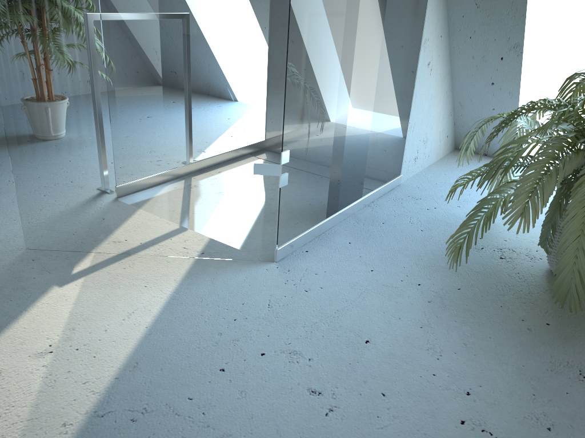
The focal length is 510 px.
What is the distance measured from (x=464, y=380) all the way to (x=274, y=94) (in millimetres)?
1116

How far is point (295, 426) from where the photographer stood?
130cm

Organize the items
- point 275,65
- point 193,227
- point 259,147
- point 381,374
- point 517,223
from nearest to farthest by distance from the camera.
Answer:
point 381,374, point 275,65, point 259,147, point 193,227, point 517,223

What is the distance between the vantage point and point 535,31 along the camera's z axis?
2.91 m

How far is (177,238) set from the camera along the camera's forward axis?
202cm

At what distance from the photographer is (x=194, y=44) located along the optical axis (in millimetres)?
1713

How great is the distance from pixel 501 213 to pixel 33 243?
1.78 metres

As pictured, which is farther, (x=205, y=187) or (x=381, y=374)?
(x=205, y=187)

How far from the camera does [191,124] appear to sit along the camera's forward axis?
71.9 inches

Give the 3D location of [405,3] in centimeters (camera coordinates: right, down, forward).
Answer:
(53, -101, 237)

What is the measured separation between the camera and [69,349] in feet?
4.96

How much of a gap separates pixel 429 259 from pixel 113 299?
4.19ft

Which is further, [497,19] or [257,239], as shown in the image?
[497,19]

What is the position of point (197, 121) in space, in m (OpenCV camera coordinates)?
(-0.34, -0.35, 1.82)

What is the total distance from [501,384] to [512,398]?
0.19 feet

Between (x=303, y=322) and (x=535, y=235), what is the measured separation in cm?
139

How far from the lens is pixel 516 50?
2.81 metres

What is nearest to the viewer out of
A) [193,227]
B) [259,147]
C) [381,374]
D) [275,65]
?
[381,374]

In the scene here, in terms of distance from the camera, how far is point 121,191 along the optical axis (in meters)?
1.93

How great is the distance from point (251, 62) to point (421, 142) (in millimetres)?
1655

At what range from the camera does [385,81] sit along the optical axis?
8.00 ft

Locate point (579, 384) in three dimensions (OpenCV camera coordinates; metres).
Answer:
(0.85, 0.49, 1.51)

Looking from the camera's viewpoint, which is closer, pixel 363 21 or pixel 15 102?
pixel 15 102
